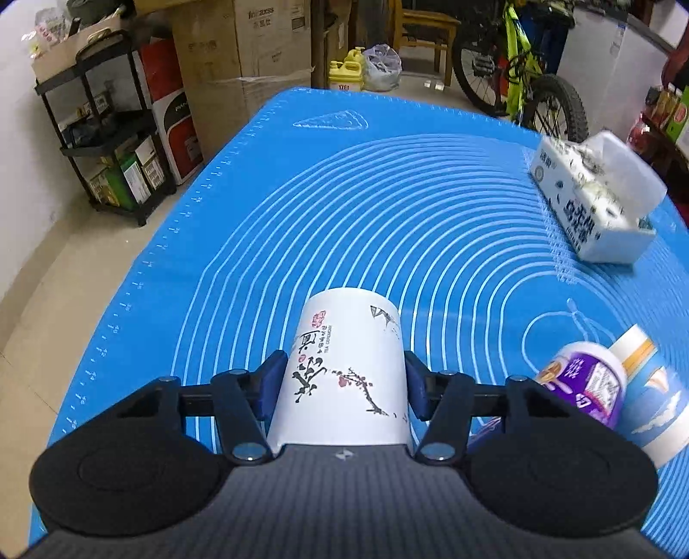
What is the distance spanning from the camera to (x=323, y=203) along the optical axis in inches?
10.46

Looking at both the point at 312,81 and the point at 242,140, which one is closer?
the point at 242,140

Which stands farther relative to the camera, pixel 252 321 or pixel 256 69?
pixel 256 69

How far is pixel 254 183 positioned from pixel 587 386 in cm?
29.4

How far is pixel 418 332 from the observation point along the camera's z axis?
199 mm

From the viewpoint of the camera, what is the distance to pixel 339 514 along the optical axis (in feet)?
0.141

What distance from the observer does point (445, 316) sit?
206 mm

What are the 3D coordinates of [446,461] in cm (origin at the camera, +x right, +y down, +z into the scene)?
(2.1, 3.8, 5.6)

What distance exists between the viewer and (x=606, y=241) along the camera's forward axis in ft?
0.692

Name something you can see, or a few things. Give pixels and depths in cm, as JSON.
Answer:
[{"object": "purple cup", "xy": [585, 379], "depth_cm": 11.3}, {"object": "blue mat", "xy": [387, 193], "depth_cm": 27.6}]

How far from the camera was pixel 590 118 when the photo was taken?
966 millimetres

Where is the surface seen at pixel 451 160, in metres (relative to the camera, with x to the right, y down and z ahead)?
(0.113, -0.127, 0.313)

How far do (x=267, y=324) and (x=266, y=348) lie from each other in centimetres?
1.6

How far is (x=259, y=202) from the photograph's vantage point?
0.871 ft

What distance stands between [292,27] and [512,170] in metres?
0.880

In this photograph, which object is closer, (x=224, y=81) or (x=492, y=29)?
(x=224, y=81)

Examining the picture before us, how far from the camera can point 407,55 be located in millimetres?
1892

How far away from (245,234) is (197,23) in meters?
0.779
